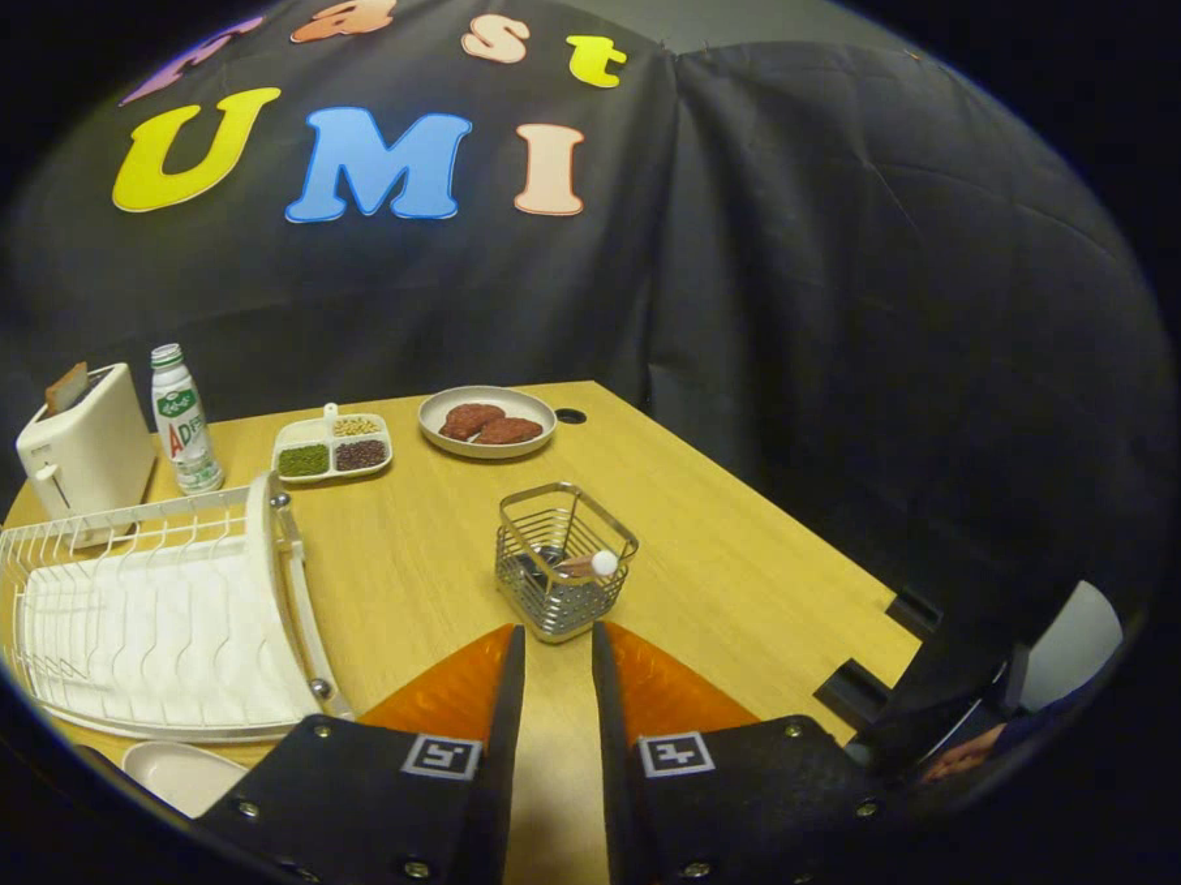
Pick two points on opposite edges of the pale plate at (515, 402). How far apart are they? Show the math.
Real size ≈ 20.0 cm
Edge pixels: (420, 422), (557, 422)
Size in pixels = 557 − 420 = 137 px
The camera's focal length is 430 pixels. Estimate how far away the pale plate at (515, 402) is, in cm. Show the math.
Depth = focal length × real size ÷ size in pixels = 430 × 20.0 ÷ 137 = 62.8 cm
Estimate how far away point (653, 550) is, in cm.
39.7
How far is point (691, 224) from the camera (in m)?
0.856
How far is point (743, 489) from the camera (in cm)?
51.5
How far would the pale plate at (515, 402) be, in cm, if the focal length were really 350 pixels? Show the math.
Depth = focal length × real size ÷ size in pixels = 350 × 20.0 ÷ 137 = 51.1 cm
